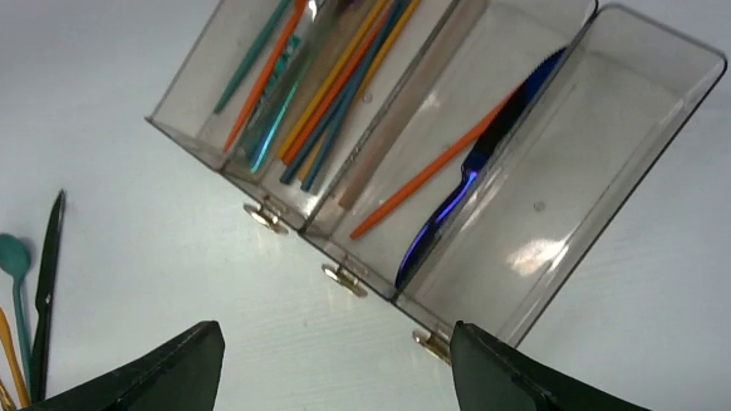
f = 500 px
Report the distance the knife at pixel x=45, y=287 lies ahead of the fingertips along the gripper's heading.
0.214 metres
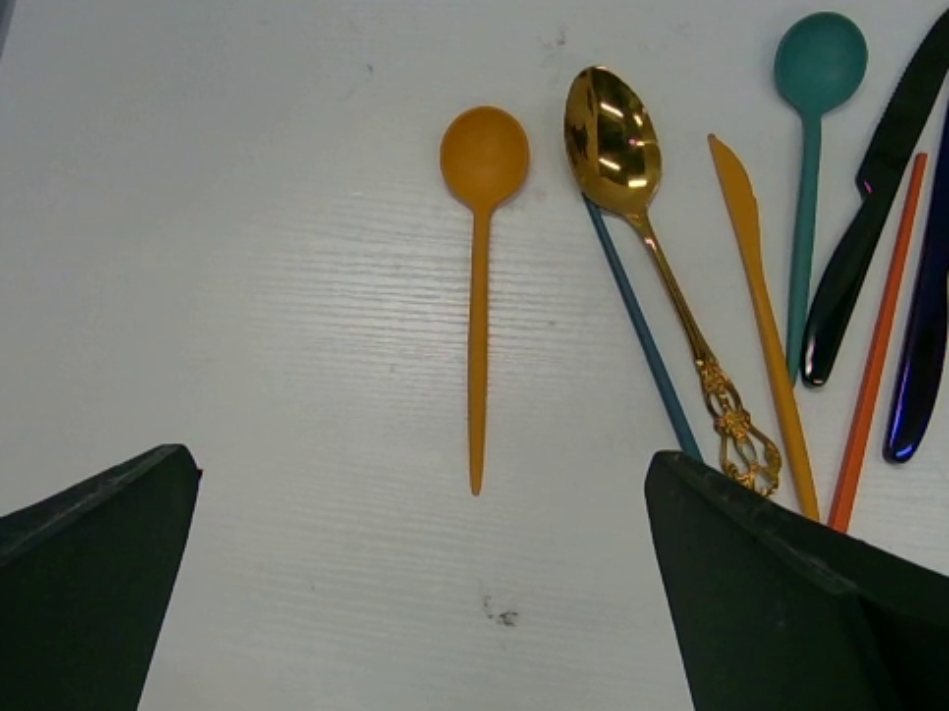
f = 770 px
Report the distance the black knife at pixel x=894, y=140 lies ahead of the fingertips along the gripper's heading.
0.228 metres
